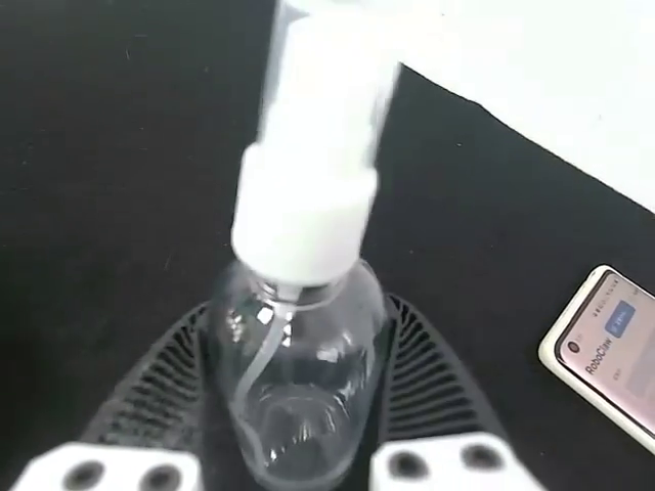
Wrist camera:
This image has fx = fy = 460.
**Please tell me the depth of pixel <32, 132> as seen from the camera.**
Maybe 23.6 centimeters.

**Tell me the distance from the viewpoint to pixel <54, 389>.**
Looks like 16.3 centimeters.

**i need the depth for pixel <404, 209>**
Approximately 24.3 centimeters.

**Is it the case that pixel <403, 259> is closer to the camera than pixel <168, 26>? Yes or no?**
yes

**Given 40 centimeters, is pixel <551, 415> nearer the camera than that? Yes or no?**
yes

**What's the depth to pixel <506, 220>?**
25.3 centimeters or so.

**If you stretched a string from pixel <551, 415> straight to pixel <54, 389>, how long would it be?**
They're about 18.4 centimeters apart.

